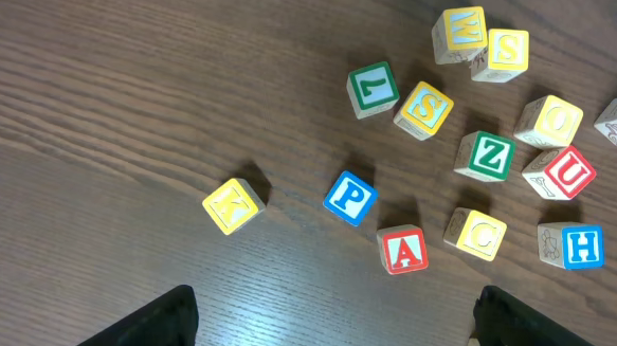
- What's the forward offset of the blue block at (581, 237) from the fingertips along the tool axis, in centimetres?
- 13.7 centimetres
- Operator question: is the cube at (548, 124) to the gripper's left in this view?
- No
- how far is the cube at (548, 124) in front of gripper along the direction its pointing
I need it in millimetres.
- 175 millimetres
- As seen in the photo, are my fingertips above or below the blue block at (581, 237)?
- Below
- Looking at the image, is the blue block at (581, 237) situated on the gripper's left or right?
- Right
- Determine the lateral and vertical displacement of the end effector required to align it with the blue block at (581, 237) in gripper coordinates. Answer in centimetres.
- 18.2 centimetres right, then 7.3 centimetres down
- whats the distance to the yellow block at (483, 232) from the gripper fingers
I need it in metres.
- 0.188 metres
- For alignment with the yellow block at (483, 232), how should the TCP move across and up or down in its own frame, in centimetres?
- 10.9 centimetres right, then 6.8 centimetres down
